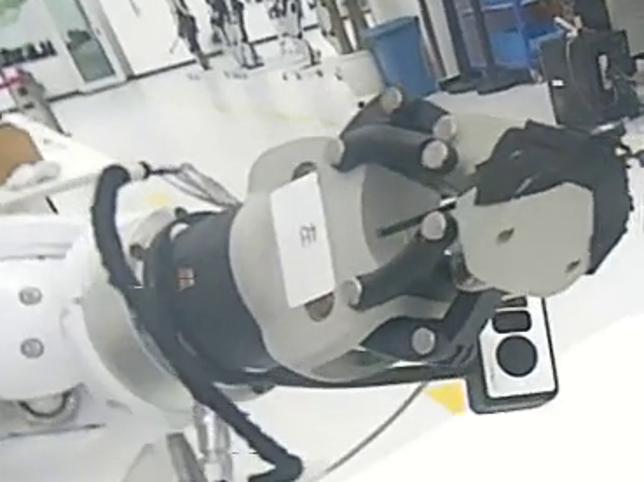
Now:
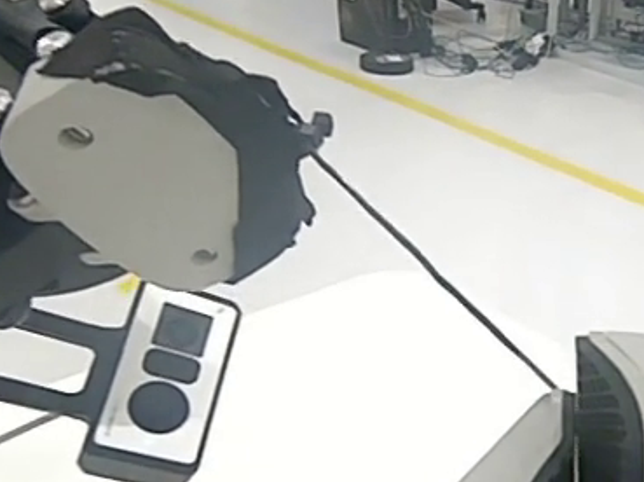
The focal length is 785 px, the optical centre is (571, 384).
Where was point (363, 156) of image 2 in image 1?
hidden
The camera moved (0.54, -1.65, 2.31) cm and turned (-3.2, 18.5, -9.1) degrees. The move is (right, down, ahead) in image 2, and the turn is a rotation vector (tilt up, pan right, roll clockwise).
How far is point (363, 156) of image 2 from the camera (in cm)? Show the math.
Same point in image 1: hidden, so can't triangulate
Depth by eye ~ 272.7 cm
